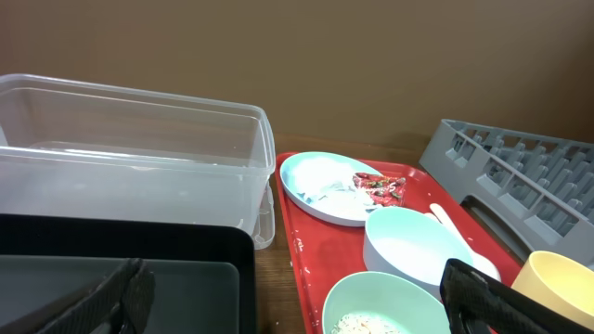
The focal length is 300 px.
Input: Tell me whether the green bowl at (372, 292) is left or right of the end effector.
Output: right
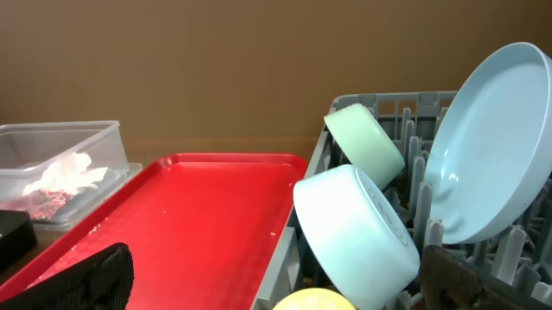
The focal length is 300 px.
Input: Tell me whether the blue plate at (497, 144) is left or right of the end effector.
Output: right
